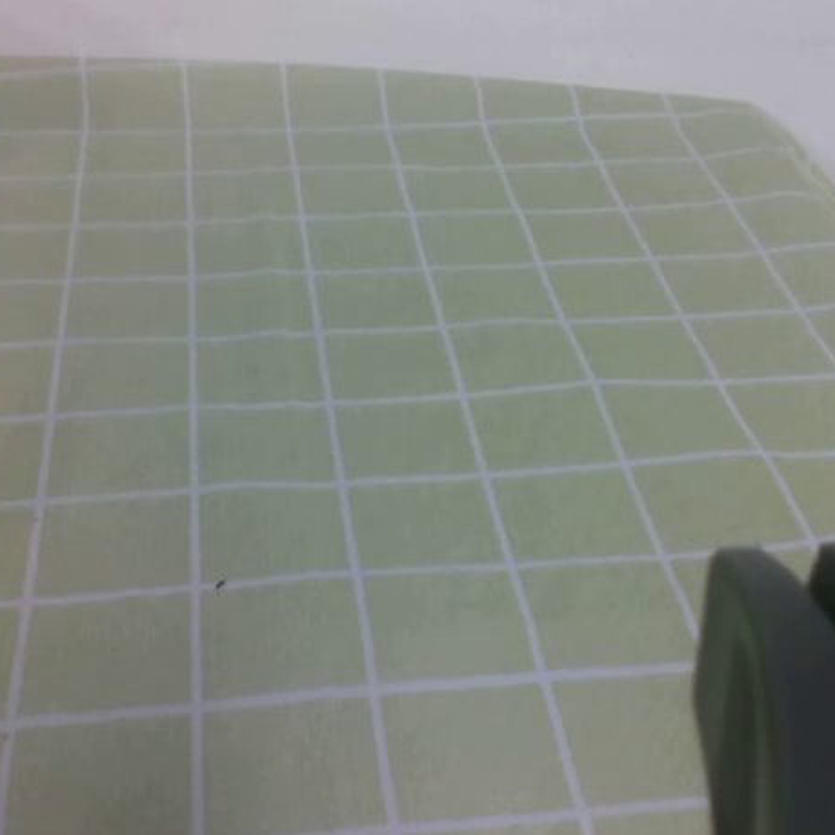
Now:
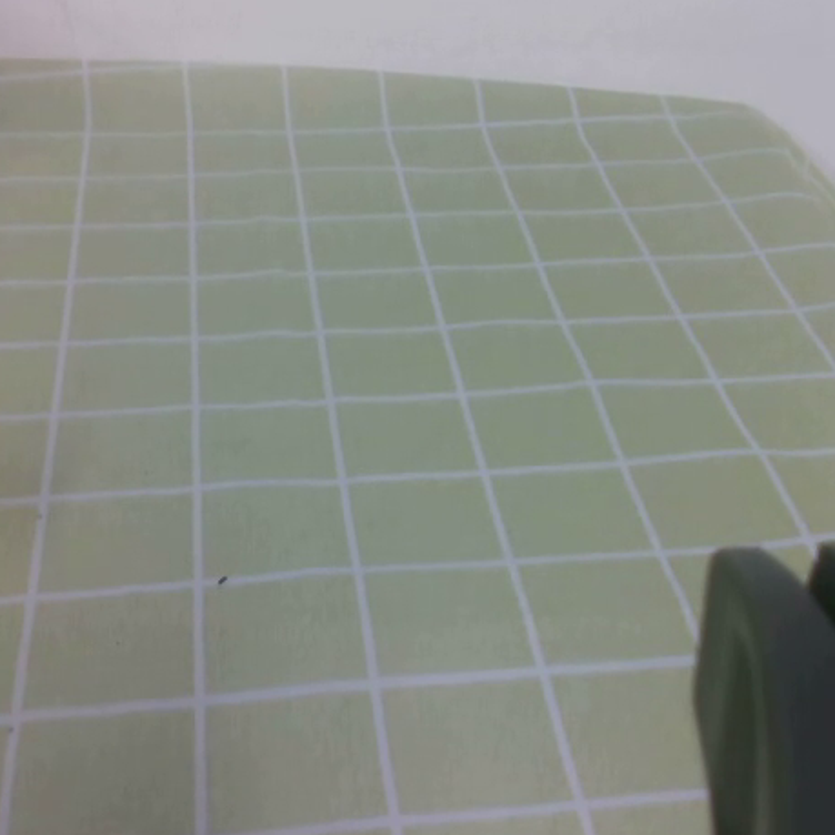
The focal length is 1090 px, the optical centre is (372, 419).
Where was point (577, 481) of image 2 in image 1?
[578, 483]
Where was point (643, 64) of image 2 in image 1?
[644, 62]
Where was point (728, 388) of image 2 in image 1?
[731, 389]
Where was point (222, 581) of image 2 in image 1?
[220, 585]
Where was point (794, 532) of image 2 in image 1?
[798, 534]
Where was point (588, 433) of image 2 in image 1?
[589, 435]
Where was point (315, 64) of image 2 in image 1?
[315, 61]
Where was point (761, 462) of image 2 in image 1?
[764, 464]
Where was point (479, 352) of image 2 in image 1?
[479, 352]
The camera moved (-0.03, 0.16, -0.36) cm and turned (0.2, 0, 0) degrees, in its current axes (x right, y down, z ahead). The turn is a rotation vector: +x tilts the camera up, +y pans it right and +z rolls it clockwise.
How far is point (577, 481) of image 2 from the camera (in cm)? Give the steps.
Match in image 1: (578, 483)
Lens distortion: small
Without the rotation = (578, 483) rotated by (-0.2, 0, 0) degrees = (578, 487)
Disparity in y = 487 − 481 = 6 px, too small to triangulate
Depth by eye ≈ 37.8 cm
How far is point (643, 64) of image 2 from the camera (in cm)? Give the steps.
Match in image 1: (644, 62)
Lens distortion: small
Without the rotation = (644, 62) rotated by (-0.2, 0, 0) degrees = (644, 66)
Disparity in y = 66 − 64 = 2 px, too small to triangulate
Depth by eye ≈ 56.7 cm
